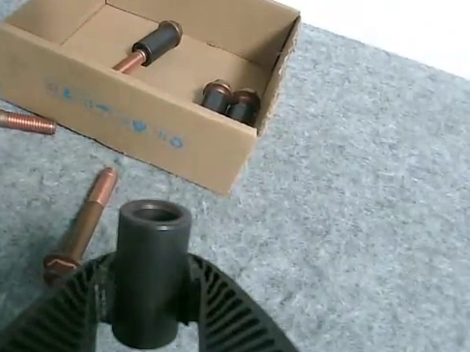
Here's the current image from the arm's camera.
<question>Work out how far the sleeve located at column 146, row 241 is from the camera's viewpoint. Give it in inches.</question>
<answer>roughly 4.4 in</answer>
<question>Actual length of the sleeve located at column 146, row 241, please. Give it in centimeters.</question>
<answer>roughly 4.2 cm</answer>
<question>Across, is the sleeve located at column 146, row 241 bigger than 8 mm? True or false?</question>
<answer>true</answer>
